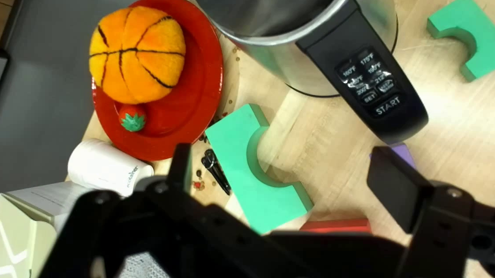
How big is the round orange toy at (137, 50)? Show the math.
Actual size ≈ 13.6 cm
Opposite edges: (130, 103), (143, 6)
Size in pixels = √((143 − 130)² + (103 − 6)²) = 98 px
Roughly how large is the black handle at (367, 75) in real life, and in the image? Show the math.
Actual size ≈ 9.3 cm
Opposite edges: (326, 22), (413, 134)
Size in pixels = √((413 − 326)² + (134 − 22)²) = 142 px
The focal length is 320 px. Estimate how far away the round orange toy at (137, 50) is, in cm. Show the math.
Distance from the camera = focal length × actual size / size in pixels = 320 × 13.6 / 98 = 44.4 cm
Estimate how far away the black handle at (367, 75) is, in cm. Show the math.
Distance from the camera = focal length × actual size / size in pixels = 320 × 9.3 / 142 = 21.0 cm
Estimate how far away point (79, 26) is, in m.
2.00
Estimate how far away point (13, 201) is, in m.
0.45
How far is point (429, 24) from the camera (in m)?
0.34
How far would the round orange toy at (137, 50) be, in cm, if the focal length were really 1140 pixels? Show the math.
Distance from the camera = focal length × actual size / size in pixels = 1140 × 13.6 / 98 = 158.2 cm
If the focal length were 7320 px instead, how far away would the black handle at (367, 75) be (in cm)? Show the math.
Distance from the camera = focal length × actual size / size in pixels = 7320 × 9.3 / 142 = 479.4 cm
